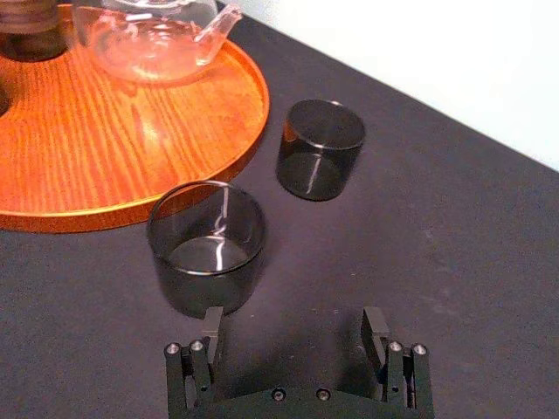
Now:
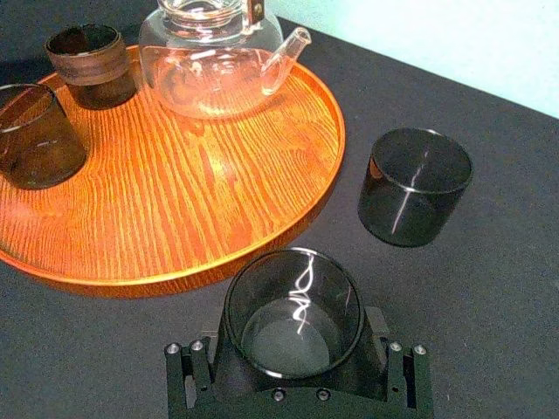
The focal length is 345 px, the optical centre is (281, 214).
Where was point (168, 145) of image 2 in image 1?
[99, 102]
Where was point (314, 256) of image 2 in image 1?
[228, 188]
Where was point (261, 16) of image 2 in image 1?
out of view
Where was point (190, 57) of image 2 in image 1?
[126, 18]
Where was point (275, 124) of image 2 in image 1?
[206, 94]
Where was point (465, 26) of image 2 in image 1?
[377, 29]
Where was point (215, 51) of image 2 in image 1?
[151, 16]
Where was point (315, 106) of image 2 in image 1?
[245, 82]
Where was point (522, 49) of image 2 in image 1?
[418, 53]
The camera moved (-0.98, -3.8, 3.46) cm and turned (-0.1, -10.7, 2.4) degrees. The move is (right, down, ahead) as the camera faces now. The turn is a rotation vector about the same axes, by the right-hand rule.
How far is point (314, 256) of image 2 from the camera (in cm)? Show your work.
Match in image 1: (228, 188)
Lens distortion: small
Without the rotation = (228, 188) rotated by (0.1, 10.7, -2.4) degrees = (292, 189)
Parallax in y = 189 − 256 = -67 px
Pixels from centre = 189 − 214 = -25 px
Depth = (focal length × move down − pixels from centre × move ahead) / parallax = (345 × (-3.8) − (-25) × 3.46) / (-67) = (-1311 − (-86.5)) / (-67) = -1224.5 / (-67) = 18.3 cm
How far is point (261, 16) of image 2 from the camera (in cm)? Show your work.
Match in image 1: out of view, so can't triangulate
Estimated depth ≈ 28.6 cm
